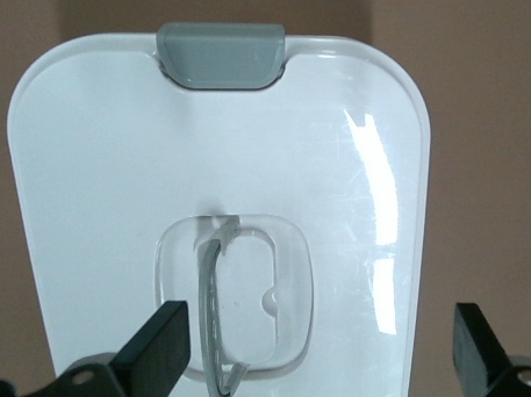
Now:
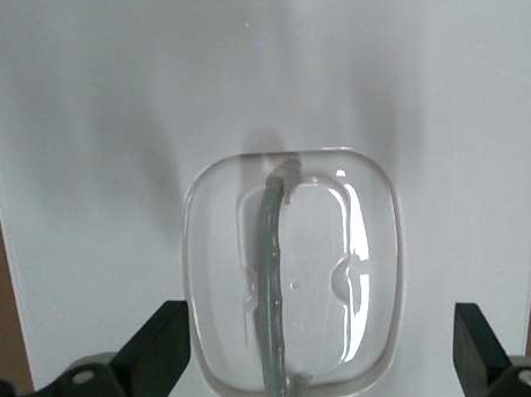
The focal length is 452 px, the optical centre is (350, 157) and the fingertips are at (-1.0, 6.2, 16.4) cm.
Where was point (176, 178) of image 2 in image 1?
[150, 230]
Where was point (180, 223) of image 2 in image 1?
[154, 260]
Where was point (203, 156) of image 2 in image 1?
[169, 216]
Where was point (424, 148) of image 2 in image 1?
[328, 214]
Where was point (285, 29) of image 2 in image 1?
[226, 134]
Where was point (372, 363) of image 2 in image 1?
[295, 357]
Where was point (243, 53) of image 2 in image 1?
[196, 150]
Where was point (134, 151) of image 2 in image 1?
[120, 212]
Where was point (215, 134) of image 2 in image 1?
[177, 202]
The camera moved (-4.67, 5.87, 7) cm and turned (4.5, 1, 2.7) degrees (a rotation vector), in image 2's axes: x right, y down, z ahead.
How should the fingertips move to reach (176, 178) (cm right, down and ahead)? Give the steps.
Same point in image 1: (150, 230)
Lens distortion: small
Corrected for the turn = (150, 230) rotated by (-4.5, -1, -2.7) degrees = (142, 278)
Shift in y = 278 - 178 = 100 px
Pixels from centre = 278 - 157 = 121 px
Depth = (focal length * move down - pixels from centre * move ahead) / shift = (452 * 5.87 - 121 * 7) / 100 = (2653.24 - 847) / 100 = 1806.24 / 100 = 18.1 cm
Right of the camera = (x - centre x) * depth / focal length = (176 - 350) * 18.1 / 452 = -7.0 cm
Down from the camera = (y - centre y) * depth / focal length = (178 - 157) * 18.1 / 452 = 0.8 cm
Offset = (right, down, depth) - fingertips = (-7.0, 0.8, 18.1) - (-1.0, 6.2, 16.4) = (-6.0, -5.4, 1.7) cm
Would the fingertips close on that exact spot? no
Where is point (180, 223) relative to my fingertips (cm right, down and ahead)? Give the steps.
Same point in image 1: (154, 260)
Lens distortion: small
Corrected for the turn = (154, 260) rotated by (-4.5, -1, -2.7) degrees = (146, 309)
Shift in y = 309 - 223 = 86 px
Pixels from centre = 309 - 157 = 152 px
Depth = (focal length * move down - pixels from centre * move ahead) / shift = (452 * 5.87 - 152 * 7) / 86 = (2653.24 - 1064) / 86 = 1589.24 / 86 = 18.5 cm
Right of the camera = (x - centre x) * depth / focal length = (180 - 350) * 18.5 / 452 = -7.0 cm
Down from the camera = (y - centre y) * depth / focal length = (223 - 157) * 18.5 / 452 = 2.7 cm
Offset = (right, down, depth) - fingertips = (-7.0, 2.7, 18.5) - (-1.0, 6.2, 16.4) = (-6.0, -3.5, 2.1) cm
Would the fingertips close on that exact spot? no
